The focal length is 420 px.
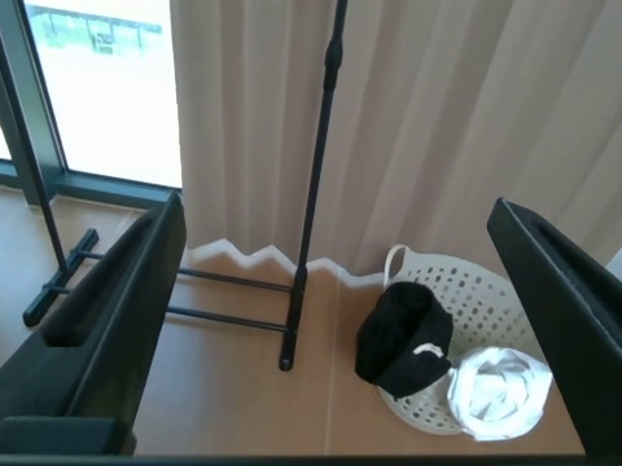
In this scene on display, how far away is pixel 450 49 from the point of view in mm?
1028

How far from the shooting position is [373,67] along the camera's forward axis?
3.614 ft

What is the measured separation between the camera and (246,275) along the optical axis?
1.480m

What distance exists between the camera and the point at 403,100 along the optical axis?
1.106 m

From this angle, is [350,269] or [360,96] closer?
[360,96]

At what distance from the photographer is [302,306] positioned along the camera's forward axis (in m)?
1.413

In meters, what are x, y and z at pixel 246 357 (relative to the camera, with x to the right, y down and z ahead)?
(-0.189, 0.366, 1.234)

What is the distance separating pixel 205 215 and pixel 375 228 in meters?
0.571

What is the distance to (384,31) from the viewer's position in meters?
1.033

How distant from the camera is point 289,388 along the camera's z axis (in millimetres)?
1178

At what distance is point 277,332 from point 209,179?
53.2cm

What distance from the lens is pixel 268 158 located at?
1.289 m

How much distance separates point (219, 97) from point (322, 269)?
703 millimetres

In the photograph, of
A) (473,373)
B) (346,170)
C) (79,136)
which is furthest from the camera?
(79,136)

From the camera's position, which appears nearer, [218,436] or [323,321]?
[218,436]

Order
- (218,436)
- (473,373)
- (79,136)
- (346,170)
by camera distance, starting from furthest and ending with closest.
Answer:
(79,136) → (346,170) → (218,436) → (473,373)

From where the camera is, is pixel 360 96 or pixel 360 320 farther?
pixel 360 320

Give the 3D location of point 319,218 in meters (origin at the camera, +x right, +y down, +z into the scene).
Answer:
(0.027, -0.050, 1.410)

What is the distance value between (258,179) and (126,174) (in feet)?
2.207

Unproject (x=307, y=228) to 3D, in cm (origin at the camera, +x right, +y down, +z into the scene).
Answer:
(-0.9, -1.3, 112.7)

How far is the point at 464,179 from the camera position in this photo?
1.219m

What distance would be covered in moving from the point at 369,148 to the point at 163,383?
87.3 cm

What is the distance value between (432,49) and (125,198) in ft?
4.006
